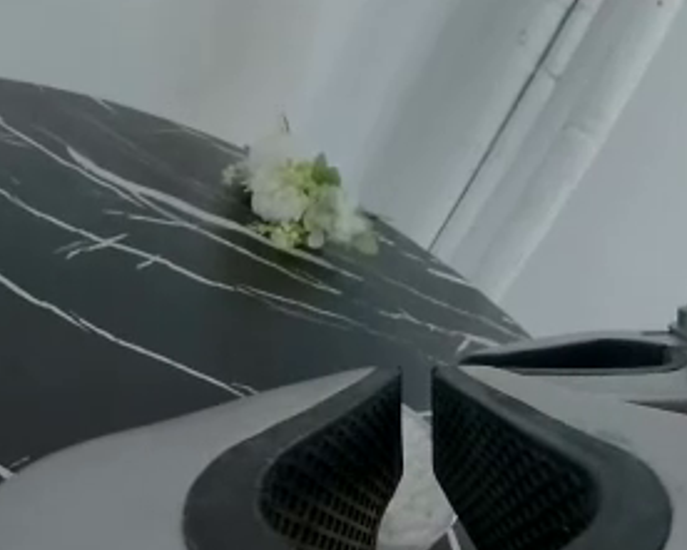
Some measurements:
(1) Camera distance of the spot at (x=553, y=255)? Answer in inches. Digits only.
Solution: 30.9
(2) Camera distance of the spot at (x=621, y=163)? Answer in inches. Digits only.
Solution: 26.5
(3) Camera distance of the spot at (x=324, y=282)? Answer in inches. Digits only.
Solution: 13.5
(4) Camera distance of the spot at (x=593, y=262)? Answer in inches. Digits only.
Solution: 29.5
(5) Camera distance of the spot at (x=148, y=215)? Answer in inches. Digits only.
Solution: 11.5
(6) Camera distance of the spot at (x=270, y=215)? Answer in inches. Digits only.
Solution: 13.8
